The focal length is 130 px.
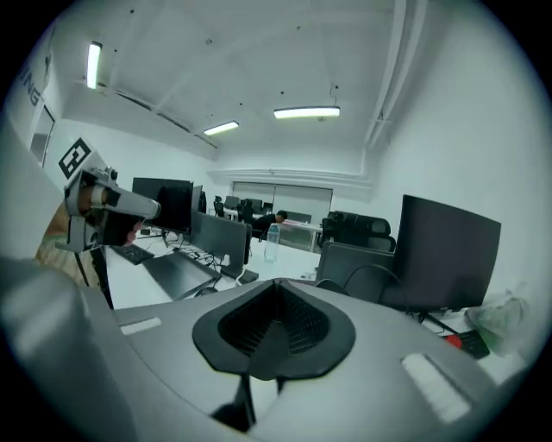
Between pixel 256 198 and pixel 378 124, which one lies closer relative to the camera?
pixel 378 124

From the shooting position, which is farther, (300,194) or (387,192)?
(300,194)

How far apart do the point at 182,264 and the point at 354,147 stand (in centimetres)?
388.6

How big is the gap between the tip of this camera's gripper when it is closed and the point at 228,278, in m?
0.570

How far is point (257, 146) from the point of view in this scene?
13.053ft

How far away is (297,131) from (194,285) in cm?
395.4

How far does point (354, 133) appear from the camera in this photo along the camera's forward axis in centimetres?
265.0

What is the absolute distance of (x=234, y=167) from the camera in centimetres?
444.3

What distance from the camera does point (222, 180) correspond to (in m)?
4.788

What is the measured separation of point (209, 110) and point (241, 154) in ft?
6.038

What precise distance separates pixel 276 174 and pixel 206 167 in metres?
2.841

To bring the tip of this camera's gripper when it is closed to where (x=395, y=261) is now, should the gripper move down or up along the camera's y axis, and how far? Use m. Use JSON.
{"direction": "down", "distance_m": 0.074}

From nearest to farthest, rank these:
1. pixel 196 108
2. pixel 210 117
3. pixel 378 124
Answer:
pixel 378 124, pixel 196 108, pixel 210 117

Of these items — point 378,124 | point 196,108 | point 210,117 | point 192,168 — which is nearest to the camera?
point 378,124

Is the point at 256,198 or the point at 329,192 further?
the point at 256,198

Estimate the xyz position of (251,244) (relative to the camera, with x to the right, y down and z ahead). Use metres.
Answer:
(-0.238, 0.242, 1.145)

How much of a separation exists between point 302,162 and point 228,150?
299.8 centimetres

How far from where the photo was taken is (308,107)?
5.748 ft

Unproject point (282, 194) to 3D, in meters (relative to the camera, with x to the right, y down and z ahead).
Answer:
(0.149, -0.731, 4.025)

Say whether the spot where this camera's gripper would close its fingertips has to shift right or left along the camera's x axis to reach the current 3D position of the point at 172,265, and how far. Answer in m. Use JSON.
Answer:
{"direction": "left", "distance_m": 0.509}

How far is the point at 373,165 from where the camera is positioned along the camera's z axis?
8.726 feet

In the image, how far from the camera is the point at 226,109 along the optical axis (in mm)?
2560

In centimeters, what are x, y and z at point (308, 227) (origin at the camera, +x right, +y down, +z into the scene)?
(69.8, 21.8, 290.6)

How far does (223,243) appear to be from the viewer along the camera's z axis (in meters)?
0.708

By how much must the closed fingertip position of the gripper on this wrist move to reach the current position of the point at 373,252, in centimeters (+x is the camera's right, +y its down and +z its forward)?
(36.4, 7.6, 30.3)

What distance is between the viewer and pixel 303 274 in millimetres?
709

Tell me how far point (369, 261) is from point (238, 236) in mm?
606
